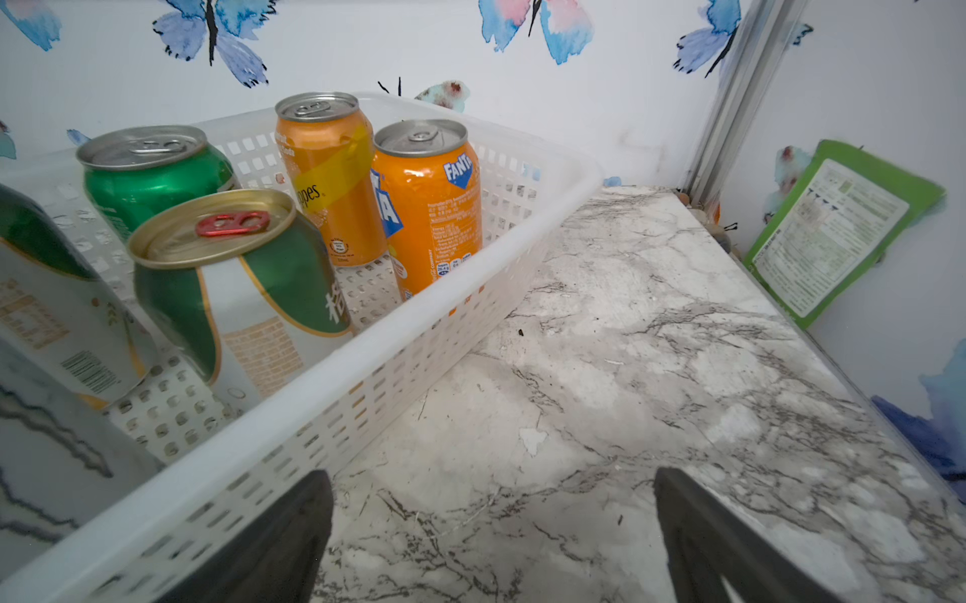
Question: If the gripper wants to line up with the bright green can at pixel (152, 168), which way should it move laterally?
Answer: Left.

Question: Which side of the orange can at pixel (323, 130) is the bright green can at pixel (152, 168) on in the image, left or right?
Answer: Left.

Question: Is the straight-line distance from the robot's fingertips to the basket at pixel (146, 543) more than 6 inches?
Answer: No.

Question: Looking at the photo, should the gripper move up or down to increase its distance from the bright green can at pixel (152, 168)?
Answer: Down.

Question: To be placed on the basket at pixel (146, 543), does the orange can at pixel (323, 130) have to go down or up in the frame?
Answer: Down.

